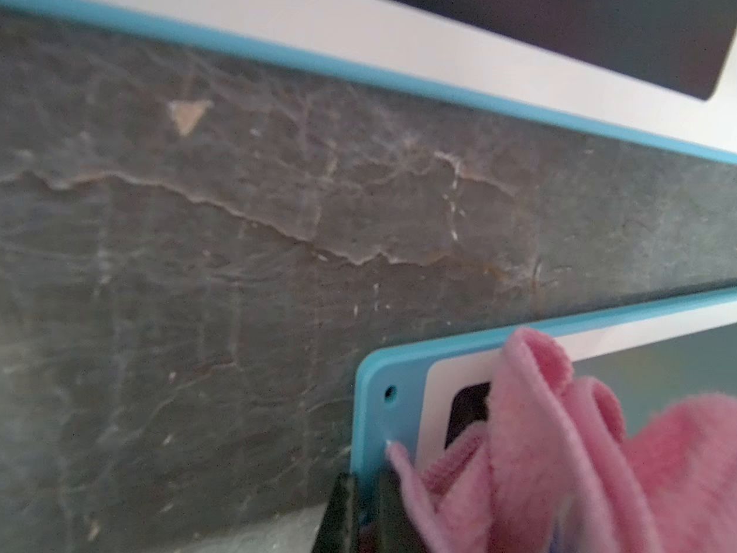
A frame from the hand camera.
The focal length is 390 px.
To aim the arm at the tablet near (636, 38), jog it 58 millimetres right and 93 millimetres up.
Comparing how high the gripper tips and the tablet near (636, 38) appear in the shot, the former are lower.
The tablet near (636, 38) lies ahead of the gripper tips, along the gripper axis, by 34 millimetres.
